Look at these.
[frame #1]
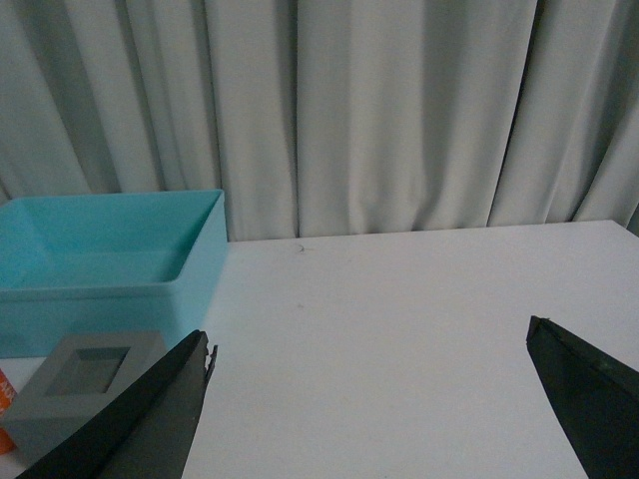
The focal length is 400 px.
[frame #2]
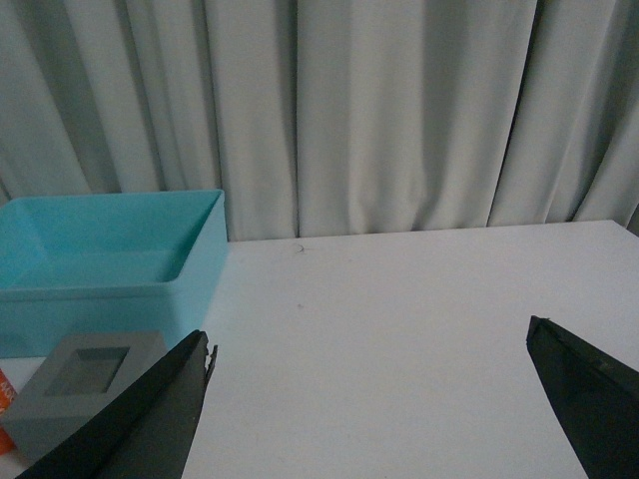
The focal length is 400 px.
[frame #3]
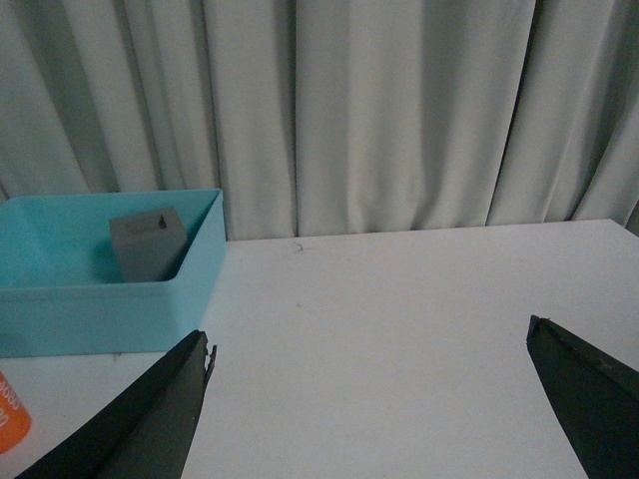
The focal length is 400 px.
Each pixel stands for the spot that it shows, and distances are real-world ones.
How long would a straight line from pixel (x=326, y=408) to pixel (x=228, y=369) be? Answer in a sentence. I get 4.6 inches.
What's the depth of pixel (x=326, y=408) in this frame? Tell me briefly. 15.2 inches.
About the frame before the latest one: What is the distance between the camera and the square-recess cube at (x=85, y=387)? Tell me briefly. Estimated at 13.2 inches.
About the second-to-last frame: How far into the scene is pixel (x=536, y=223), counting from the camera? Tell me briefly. Looks like 26.7 inches.
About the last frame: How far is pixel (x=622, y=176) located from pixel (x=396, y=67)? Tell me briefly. Best guess: 16.4 inches.
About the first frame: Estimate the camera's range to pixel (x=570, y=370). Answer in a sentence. Its depth is about 3.3 inches.
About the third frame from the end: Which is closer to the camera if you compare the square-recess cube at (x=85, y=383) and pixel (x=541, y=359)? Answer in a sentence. That's pixel (x=541, y=359).
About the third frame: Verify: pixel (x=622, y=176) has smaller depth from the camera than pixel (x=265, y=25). No.
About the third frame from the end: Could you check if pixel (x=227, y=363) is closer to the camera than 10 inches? No.
